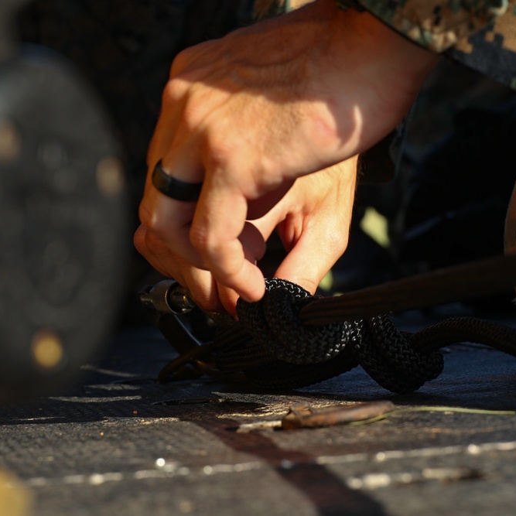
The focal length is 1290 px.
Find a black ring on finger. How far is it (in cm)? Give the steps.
Pixel: (175, 186)
Endpoints: (153, 175), (198, 197)
Size in pixels = sqrt((198 - 153)**2 + (197 - 175)**2) = 50 px
True size ~ 2.2 cm
Depth = focal length * true size / size in pixels = 1290 * 2.2 / 50 = 56.8 cm
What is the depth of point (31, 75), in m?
0.392
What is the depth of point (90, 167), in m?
0.403
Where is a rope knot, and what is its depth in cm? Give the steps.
Pixel: (288, 327)
Endpoints: (240, 300), (339, 353)
Size in pixels = sqrt((339 - 240)**2 + (353 - 300)**2) = 112 px
True size ~ 5.1 cm
Depth = focal length * true size / size in pixels = 1290 * 5.1 / 112 = 58.7 cm
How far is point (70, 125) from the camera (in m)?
0.399
